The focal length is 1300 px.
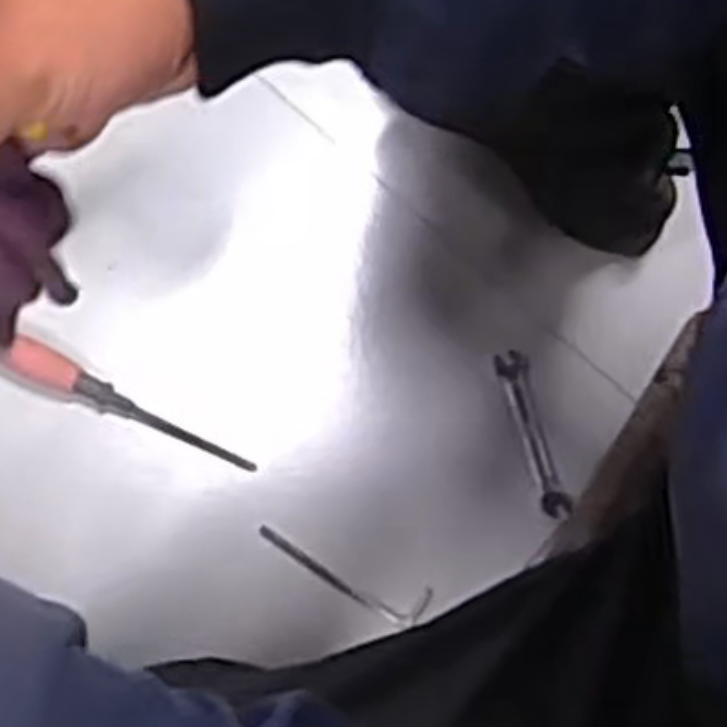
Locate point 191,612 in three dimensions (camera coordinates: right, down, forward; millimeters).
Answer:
(-114, 162, 865)

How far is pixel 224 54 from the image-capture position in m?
0.431

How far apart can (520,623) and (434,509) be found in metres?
0.443

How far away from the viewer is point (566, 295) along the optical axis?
0.978 meters

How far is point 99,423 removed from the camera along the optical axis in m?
0.893

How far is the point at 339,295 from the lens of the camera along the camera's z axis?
1006 millimetres

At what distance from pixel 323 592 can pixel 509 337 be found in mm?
229

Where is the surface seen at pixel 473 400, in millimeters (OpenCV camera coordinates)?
(76, 24, 949)

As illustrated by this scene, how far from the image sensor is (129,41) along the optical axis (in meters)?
0.383

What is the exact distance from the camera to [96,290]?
94.2 centimetres

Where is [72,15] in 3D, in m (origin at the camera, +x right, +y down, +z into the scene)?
(-0.087, -0.105, 0.376)

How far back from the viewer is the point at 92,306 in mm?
935

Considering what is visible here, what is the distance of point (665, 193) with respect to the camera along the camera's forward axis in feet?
3.155

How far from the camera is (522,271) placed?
976mm

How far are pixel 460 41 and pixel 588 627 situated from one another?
0.208 m
